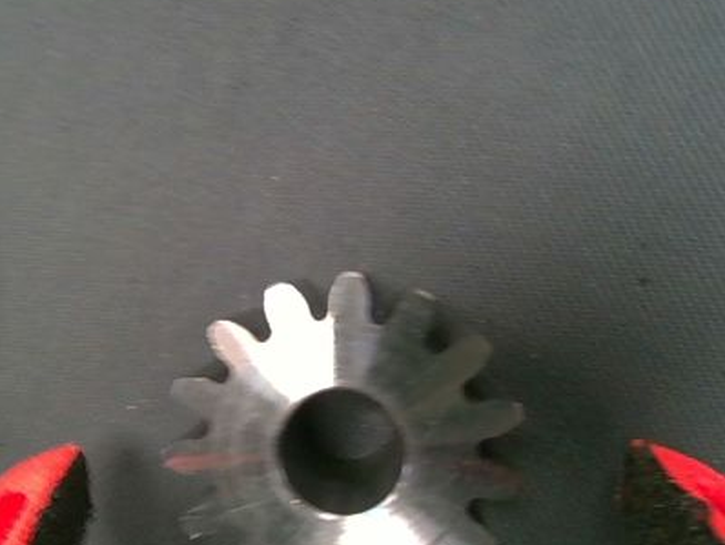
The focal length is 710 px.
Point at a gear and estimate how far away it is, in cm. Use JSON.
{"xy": [336, 452], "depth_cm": 9.9}
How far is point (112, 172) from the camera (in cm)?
10.7
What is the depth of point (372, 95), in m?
0.102
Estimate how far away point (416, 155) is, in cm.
10.2
